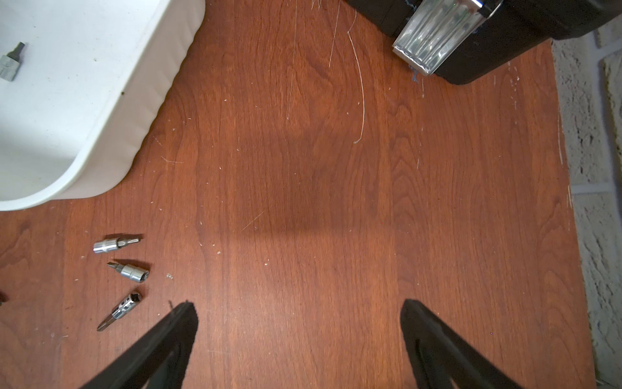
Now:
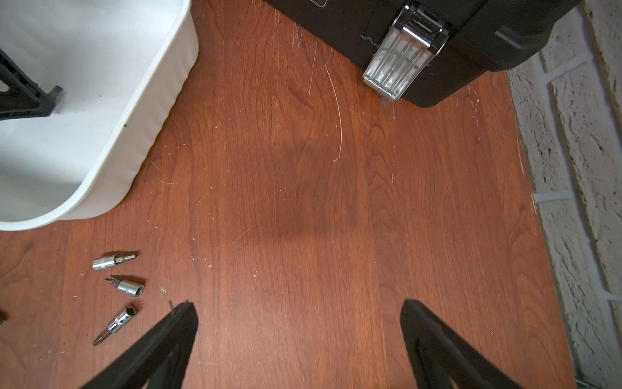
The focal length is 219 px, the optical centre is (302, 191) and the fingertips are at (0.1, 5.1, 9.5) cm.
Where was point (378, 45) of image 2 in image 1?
[416, 7]
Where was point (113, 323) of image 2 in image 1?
[117, 309]
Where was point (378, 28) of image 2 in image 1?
out of view
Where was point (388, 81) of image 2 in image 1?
[423, 52]
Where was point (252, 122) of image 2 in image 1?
[265, 96]
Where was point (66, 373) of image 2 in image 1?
[70, 357]
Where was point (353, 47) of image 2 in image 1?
[381, 11]
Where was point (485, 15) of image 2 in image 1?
out of view
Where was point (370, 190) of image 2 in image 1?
[392, 176]
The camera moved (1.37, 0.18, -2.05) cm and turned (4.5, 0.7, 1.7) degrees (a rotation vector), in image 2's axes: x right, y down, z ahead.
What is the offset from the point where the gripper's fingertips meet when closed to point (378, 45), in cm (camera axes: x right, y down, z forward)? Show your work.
Same point in image 1: (416, 7)
Lens distortion: small
With the camera's turn undone = (416, 7) rotated by (-4.5, -0.7, -1.7) degrees = (401, 33)
Shift in x = 401 - 378 = 23 px
Pixels from centre = 401 - 302 = 99 px
Depth = (focal length × move right - pixels from centre × move ahead) / shift = (219 × 1.37 - 99 × (-2.05)) / 23 = (300.03 - (-202.95)) / 23 = 502.98 / 23 = 21.9 cm
Right of the camera ≈ 7.7 cm
Down from the camera ≈ -13.7 cm
Offset = (right, down, depth) - fingertips = (7.7, -13.7, 21.9) - (0.1, 5.1, 9.5) = (7.6, -18.8, 12.4) cm
Between the fingers? no
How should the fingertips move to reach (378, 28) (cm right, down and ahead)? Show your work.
Same point in image 1: out of view, so can't triangulate
Estimated depth ≈ 21.1 cm
Right of the camera ≈ 7.4 cm
Down from the camera ≈ -14.7 cm
Offset = (right, down, depth) - fingertips = (7.4, -14.7, 21.1) - (0.1, 5.1, 9.5) = (7.3, -19.8, 11.6) cm
Between the fingers? no
